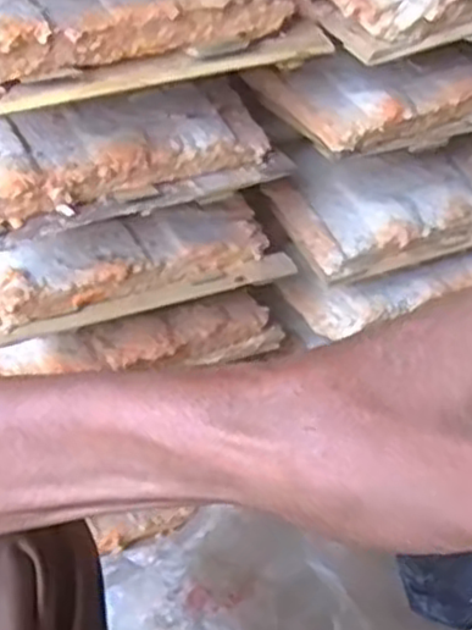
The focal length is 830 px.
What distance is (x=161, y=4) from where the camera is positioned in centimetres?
44.3

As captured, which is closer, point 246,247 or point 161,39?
point 161,39

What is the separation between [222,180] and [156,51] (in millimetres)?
104

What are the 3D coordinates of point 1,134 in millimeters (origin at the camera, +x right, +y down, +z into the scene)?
(-144, -109, 511)

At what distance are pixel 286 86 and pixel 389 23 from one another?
0.102m

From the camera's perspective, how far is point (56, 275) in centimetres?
54.8

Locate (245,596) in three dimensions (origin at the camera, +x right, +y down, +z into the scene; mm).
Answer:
(8, 244, 701)

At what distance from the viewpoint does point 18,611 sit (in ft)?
1.049

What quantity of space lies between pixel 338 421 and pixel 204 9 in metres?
0.313

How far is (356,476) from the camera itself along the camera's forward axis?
199 millimetres

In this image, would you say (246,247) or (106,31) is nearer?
(106,31)

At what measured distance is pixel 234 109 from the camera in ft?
1.841

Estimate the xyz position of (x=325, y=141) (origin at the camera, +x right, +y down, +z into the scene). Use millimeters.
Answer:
(55, -108, 537)

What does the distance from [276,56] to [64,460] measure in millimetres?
313

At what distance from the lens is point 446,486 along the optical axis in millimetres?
190

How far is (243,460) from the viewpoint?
0.708ft

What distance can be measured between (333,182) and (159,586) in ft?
1.197

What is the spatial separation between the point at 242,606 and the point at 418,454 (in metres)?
0.545

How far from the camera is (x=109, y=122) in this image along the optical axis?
51.7cm

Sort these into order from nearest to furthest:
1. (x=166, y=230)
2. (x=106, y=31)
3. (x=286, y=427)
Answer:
(x=286, y=427), (x=106, y=31), (x=166, y=230)

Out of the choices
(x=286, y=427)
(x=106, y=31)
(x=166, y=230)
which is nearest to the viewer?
(x=286, y=427)

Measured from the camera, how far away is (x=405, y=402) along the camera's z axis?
0.666 ft
